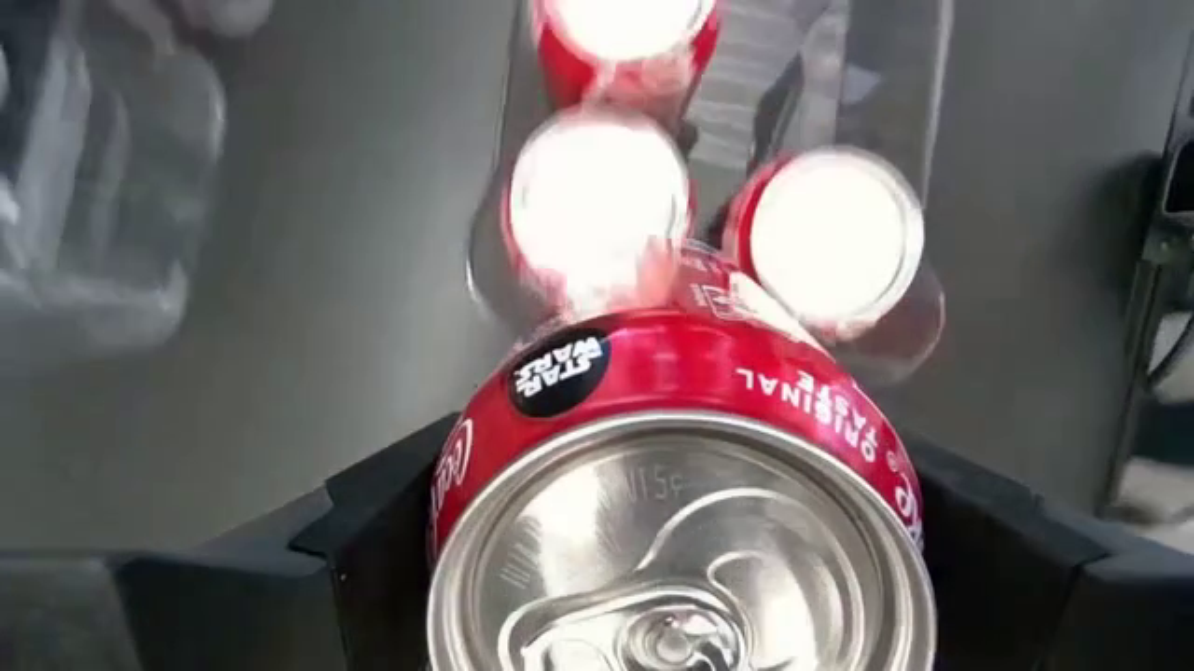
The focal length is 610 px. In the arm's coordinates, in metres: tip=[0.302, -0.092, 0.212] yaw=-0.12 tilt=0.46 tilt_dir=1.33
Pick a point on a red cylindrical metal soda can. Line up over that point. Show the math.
Red cylindrical metal soda can: at (681, 513)
Going straight down, the gripper lands at: (658, 447)
Offset right in the picture ≈ -0.003 m
Offset up in the picture ≈ -0.004 m
Picture right, in the arm's axes = (cos(yaw), sin(yaw)) = (cos(-0.12), sin(-0.12)) = (0.993, -0.120)
Picture up, in the arm's axes = (-sin(yaw), cos(yaw)) = (0.120, 0.993)
Move = offset right · picture right + offset up · picture up = -0.003 · (0.993, -0.120) + (-0.004) · (0.120, 0.993) = (-0.003, -0.004) m
Goal = tip + move = (0.302, -0.092) + (-0.003, -0.004) = (0.299, -0.096) m
Length of the move = √((-0.003)² + (-0.004)²) = 0.005 m
Lined up before moving (within 0.02 m)? 0.005 < 0.02, so yes
